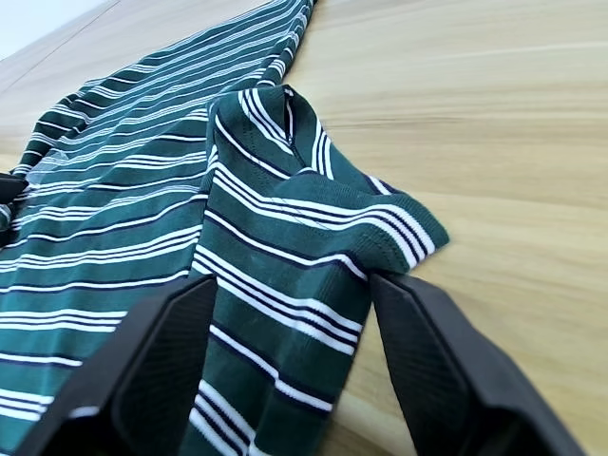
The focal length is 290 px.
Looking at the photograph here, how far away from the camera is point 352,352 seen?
9.7cm

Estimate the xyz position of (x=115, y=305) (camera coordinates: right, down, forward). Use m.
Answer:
(-0.095, 0.031, 0.146)

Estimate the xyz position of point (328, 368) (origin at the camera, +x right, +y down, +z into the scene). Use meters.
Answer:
(0.008, 0.040, 0.094)

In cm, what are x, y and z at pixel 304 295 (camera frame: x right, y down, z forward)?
(0.1, 1.9, 10.5)

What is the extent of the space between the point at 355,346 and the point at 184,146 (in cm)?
16.4

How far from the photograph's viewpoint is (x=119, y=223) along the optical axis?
17.2cm

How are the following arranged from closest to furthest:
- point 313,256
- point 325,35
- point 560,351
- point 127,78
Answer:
point 560,351
point 313,256
point 325,35
point 127,78

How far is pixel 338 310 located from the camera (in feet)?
0.326

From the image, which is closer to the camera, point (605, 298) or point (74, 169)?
point (605, 298)

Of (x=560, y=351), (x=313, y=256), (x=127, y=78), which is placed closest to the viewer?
(x=560, y=351)

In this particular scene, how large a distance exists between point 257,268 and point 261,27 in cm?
23.6

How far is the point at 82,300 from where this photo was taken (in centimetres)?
15.3

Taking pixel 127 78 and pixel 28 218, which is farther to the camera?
pixel 127 78

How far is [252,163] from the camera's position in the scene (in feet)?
0.478

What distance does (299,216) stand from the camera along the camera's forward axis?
0.125 meters

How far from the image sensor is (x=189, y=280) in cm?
8.6

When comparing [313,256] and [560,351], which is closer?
[560,351]

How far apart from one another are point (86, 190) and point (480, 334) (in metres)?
0.244

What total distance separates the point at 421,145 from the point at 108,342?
0.432 feet

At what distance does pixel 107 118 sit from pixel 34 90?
34.6 centimetres

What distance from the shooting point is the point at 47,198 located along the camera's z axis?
234 millimetres

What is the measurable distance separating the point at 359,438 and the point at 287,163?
116 mm

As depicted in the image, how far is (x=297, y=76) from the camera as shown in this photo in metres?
0.195
